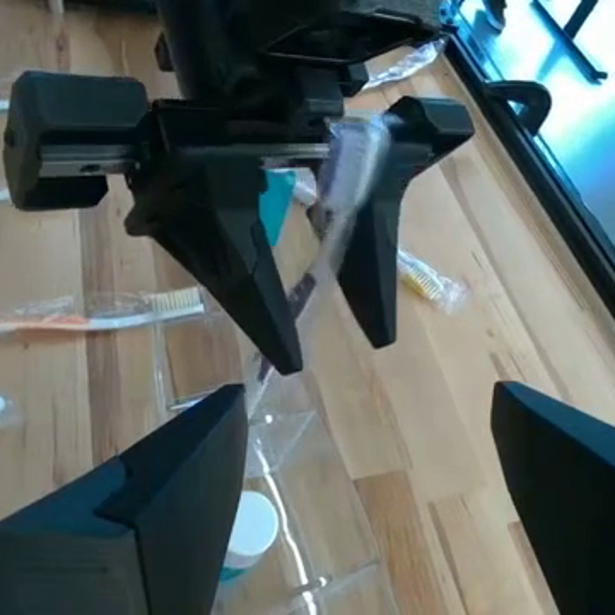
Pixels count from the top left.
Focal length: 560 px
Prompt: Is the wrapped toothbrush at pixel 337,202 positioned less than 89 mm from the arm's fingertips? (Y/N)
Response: N

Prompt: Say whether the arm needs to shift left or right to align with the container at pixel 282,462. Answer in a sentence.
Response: With respect to the fingers, the container at pixel 282,462 is located on the left.

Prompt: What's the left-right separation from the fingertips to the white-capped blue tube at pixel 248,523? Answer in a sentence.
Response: The left/right displacement of the white-capped blue tube at pixel 248,523 relative to the tool tip is 38 mm to the left.

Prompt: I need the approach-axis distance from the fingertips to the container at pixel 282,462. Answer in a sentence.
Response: The approach-axis offset between the TCP and the container at pixel 282,462 is 165 mm.

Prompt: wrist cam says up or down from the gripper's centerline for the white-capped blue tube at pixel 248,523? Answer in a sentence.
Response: To line up on the white-capped blue tube at pixel 248,523, the camera view shows the gripper should go down.

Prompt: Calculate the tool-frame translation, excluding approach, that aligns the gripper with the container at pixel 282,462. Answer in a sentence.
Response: To center the container at pixel 282,462 on the tool axis, the gripper moves 36 mm to the left and 135 mm down.

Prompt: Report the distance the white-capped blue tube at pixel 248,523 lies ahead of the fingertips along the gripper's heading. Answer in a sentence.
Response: Depth-wise, along the approach, the white-capped blue tube at pixel 248,523 lies in front of the fingers by 58 mm.

